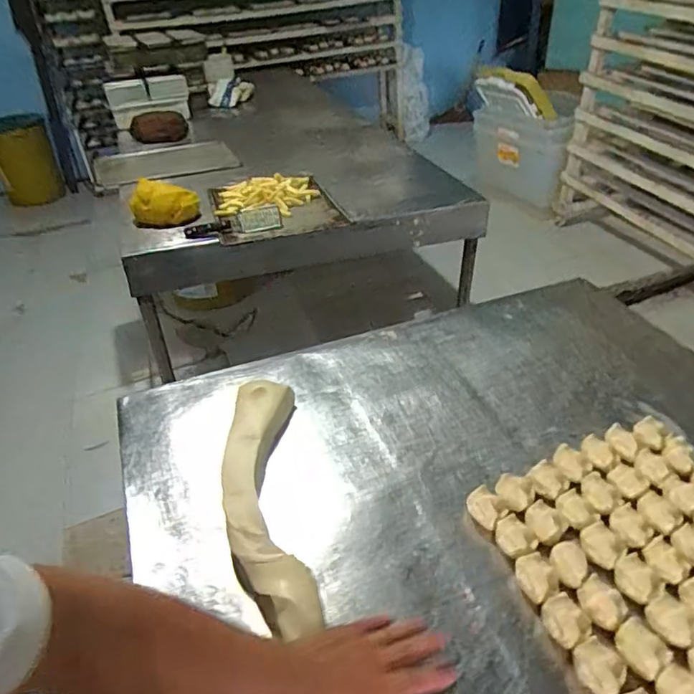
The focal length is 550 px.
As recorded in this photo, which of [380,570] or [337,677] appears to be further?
[380,570]

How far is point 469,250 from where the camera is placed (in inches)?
66.99

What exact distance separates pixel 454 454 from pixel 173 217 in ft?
3.340

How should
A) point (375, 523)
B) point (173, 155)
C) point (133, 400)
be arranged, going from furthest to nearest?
point (173, 155) → point (133, 400) → point (375, 523)

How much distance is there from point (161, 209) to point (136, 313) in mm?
1407

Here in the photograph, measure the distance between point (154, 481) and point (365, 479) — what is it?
0.302 metres

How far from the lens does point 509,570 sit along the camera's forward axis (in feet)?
2.217

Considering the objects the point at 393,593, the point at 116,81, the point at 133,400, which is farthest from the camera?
the point at 116,81

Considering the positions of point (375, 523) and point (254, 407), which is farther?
point (254, 407)

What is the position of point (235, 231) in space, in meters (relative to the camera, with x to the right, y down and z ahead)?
(-0.282, -0.293, 1.388)

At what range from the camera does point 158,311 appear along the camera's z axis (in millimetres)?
2674

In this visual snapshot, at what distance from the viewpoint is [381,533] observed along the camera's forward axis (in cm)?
71.5

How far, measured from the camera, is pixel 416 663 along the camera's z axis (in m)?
0.559

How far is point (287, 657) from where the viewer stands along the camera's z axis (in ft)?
1.660

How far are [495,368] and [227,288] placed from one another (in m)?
1.836

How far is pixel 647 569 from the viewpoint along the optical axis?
0.642 meters

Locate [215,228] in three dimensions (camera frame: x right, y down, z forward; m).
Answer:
(-0.325, -0.293, 1.358)

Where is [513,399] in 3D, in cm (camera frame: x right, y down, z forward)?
(27.4, 8.7, 90.4)

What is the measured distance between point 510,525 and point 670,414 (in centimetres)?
37.7

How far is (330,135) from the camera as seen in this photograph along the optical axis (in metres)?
2.294

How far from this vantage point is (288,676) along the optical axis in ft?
1.624

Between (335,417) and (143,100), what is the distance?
213.5cm

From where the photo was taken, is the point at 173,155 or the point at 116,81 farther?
the point at 116,81
